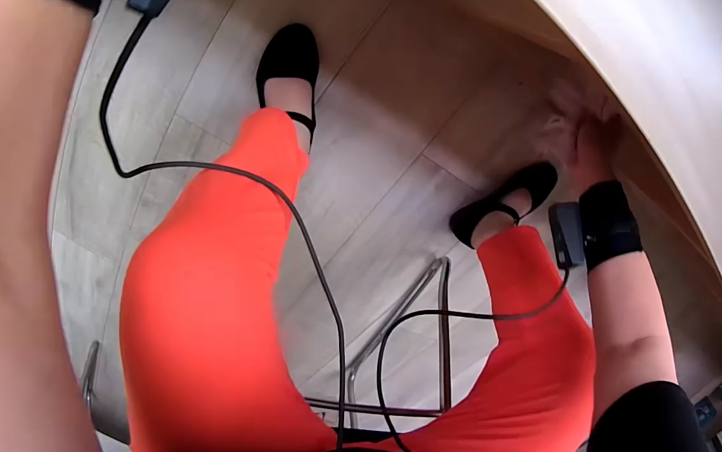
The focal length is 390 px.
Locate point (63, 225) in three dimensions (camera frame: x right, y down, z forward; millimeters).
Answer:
(-676, 21, 693)

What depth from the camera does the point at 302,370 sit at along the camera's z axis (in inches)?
40.37

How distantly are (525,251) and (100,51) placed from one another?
0.760 meters

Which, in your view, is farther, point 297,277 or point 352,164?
point 297,277

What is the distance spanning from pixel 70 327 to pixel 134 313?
1.074m

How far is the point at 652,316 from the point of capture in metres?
0.291

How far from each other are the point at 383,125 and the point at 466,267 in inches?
16.21

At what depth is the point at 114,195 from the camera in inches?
26.26

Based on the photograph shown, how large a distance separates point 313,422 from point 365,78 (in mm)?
494

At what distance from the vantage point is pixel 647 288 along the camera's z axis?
304 millimetres

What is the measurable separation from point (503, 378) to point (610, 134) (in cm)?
33.6

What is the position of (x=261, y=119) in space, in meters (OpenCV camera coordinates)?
(-0.119, -0.123, 0.437)

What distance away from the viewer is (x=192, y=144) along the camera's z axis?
2.052 feet

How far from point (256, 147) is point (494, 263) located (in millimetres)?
414

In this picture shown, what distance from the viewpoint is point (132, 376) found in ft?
0.751

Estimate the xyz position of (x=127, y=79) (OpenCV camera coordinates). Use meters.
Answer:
(-0.398, -0.232, 0.532)

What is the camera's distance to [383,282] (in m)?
0.842

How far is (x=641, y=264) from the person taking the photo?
31.8 cm

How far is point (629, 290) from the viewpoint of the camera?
1.024ft
